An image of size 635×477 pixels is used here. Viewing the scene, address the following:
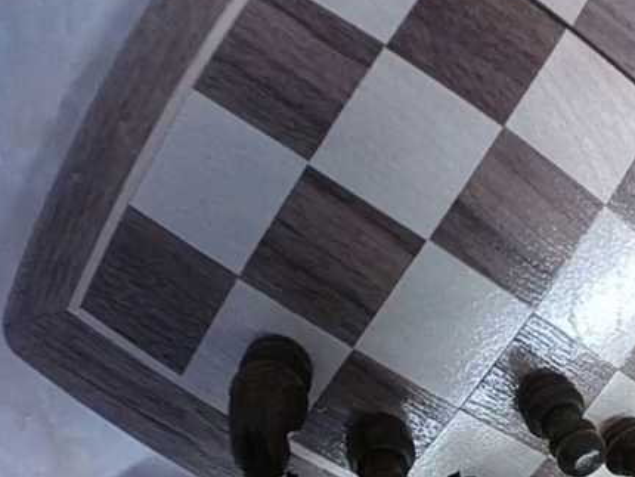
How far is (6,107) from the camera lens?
13.9cm

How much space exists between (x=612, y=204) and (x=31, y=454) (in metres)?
0.202

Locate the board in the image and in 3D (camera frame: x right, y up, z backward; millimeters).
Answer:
(135, 124), at (-41, 25, -112)

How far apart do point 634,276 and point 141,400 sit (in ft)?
0.416

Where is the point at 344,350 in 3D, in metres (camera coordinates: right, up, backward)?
(0.006, -0.026, -0.118)

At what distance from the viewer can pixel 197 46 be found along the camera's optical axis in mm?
107

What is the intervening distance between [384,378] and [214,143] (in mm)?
66

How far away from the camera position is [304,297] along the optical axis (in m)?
0.116

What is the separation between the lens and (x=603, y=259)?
4.29 inches

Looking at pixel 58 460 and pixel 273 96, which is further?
pixel 58 460

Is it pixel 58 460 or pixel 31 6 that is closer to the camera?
pixel 31 6

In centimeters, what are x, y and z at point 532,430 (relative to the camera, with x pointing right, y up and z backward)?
(5.1, -4.6, -11.2)

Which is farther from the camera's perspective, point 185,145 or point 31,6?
point 31,6

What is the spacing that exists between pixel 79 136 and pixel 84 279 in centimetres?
3.4

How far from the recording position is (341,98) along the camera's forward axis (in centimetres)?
10.7

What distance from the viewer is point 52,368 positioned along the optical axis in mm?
125

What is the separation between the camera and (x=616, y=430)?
0.116 meters

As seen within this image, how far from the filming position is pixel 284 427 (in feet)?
0.293
